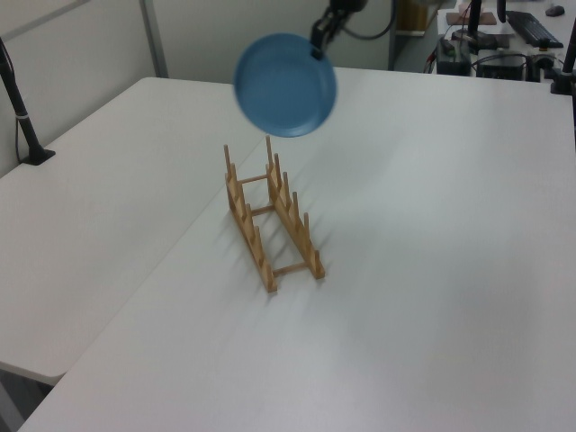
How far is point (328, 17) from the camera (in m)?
0.951
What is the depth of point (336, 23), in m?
0.974
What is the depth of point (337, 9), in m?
0.936
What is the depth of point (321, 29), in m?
0.948
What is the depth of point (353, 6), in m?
0.930
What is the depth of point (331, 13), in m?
0.947
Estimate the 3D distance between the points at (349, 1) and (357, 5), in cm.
1.8
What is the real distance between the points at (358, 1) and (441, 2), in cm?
16.6
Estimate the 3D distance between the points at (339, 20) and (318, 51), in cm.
8.1
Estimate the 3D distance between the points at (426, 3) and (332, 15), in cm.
19.0
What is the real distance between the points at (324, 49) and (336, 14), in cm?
9.5
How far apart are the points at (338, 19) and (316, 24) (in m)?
0.048
